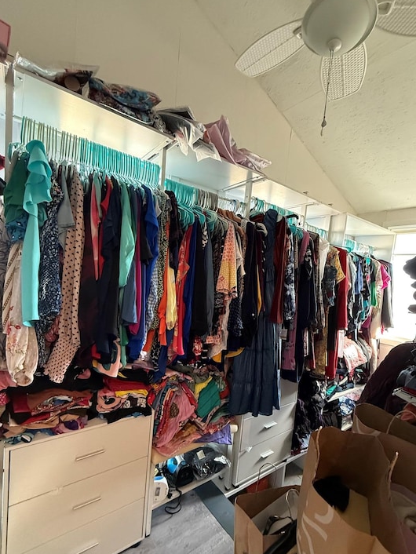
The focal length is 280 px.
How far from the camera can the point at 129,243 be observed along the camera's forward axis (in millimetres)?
1156

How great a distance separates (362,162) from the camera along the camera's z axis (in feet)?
8.58

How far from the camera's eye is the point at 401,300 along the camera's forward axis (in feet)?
10.6

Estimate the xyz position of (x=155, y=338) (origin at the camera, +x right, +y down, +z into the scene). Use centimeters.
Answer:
(-25, 31, 134)

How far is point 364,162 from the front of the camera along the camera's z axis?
2614 mm

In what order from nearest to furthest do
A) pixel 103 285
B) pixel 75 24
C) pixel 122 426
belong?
pixel 103 285, pixel 122 426, pixel 75 24

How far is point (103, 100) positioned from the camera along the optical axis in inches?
52.9

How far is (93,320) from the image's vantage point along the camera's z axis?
3.67 feet

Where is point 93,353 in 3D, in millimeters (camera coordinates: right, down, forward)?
(-483, 330, 1163)

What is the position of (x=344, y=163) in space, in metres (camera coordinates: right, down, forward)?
(1.33, -1.09, 2.72)

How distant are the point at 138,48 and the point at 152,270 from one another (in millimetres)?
1613

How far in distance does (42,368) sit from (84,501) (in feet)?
2.21

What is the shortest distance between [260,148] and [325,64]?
3.40 ft

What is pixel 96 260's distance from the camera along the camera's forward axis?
114cm

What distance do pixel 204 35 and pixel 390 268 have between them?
2.70 metres

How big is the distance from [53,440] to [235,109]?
2.52m

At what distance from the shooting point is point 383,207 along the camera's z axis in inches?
119

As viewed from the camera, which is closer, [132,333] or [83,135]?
[132,333]

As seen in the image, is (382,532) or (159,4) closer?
(382,532)

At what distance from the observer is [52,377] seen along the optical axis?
1.11 meters

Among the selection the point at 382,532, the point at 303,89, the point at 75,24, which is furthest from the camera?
the point at 303,89

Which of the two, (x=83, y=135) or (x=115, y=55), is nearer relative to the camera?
(x=83, y=135)

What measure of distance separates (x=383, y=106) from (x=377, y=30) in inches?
19.5
